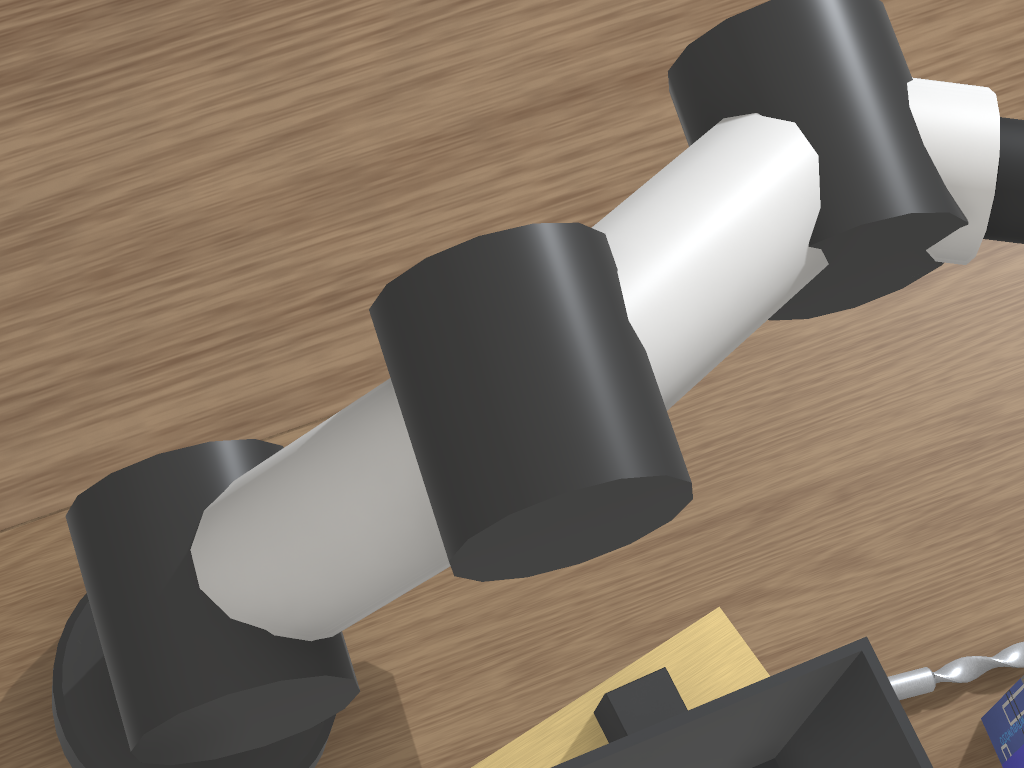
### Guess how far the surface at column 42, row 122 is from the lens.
Approximately 2.50 meters.

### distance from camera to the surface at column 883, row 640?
Approximately 1.56 meters.

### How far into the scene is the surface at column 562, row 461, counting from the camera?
Approximately 1.19 meters.

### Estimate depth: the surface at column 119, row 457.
Approximately 2.41 meters.

